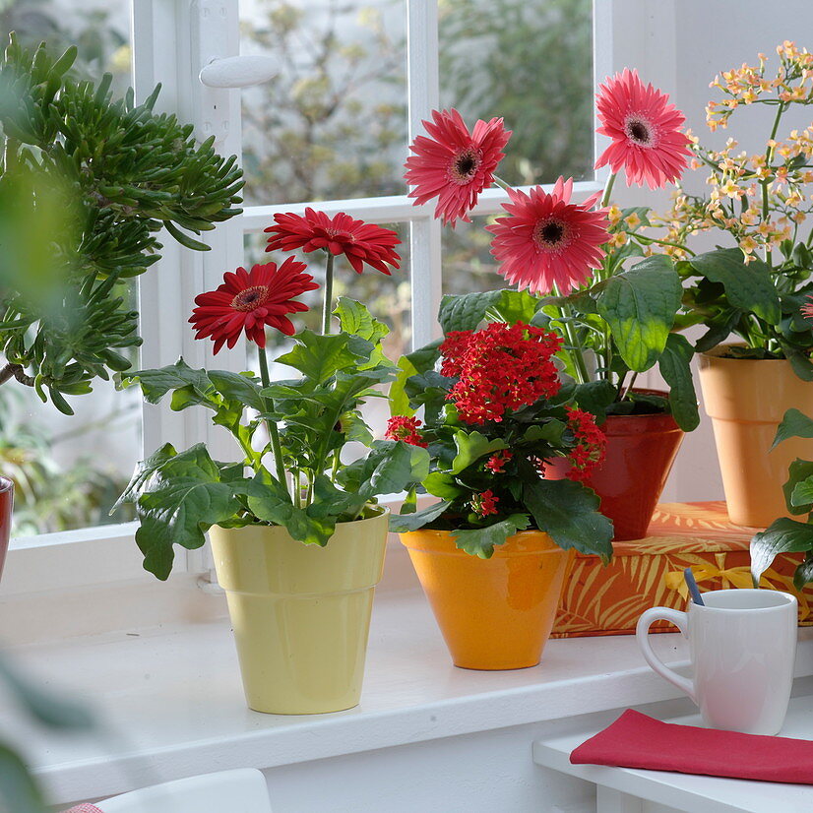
Query: How broad is the yellow flower pot near [301, 613] in m?
Result: 0.11 metres
Query: Find the distance between the patterned gift box and the camera. (Unit: m)
Result: 1.46 metres
